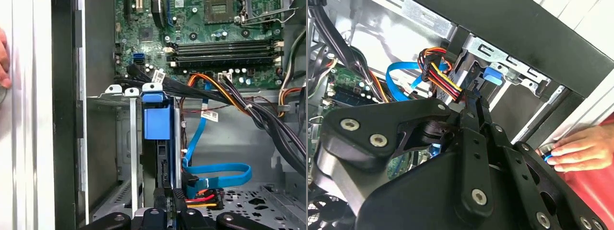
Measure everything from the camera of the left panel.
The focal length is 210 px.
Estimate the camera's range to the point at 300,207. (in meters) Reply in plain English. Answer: The z-distance from the camera to the point at 300,207 is 0.248 meters.
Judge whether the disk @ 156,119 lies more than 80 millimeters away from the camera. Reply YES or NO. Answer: YES.
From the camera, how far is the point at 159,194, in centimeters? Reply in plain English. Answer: Looking through the camera, the point at 159,194 is about 14.8 centimeters away.
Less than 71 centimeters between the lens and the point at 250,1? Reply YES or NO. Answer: YES.
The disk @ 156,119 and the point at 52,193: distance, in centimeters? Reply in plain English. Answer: Going straight from the disk @ 156,119 to the point at 52,193 covers 29.2 centimeters.
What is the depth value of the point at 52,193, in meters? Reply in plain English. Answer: The point at 52,193 is at a depth of 0.369 meters.
